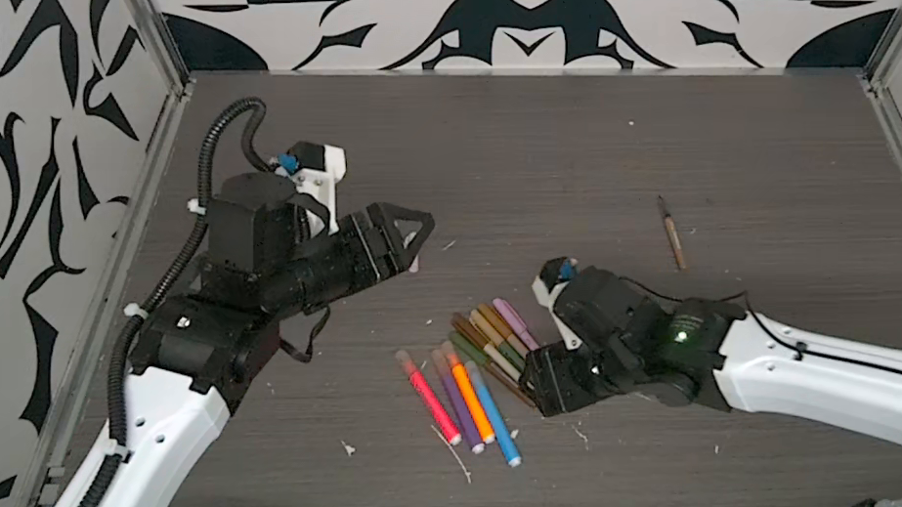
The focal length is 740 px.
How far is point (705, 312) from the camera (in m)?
0.609
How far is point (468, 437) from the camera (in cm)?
85.2
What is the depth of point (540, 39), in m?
1.229
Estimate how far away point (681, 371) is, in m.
0.591
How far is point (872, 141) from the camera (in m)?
1.187
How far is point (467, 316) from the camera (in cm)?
94.9
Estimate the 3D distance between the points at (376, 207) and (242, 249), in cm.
14.2
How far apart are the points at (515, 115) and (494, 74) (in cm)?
9.9
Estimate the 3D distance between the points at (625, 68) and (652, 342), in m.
0.718
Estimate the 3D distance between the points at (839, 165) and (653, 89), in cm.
31.4
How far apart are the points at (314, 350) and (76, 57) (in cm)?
61.7
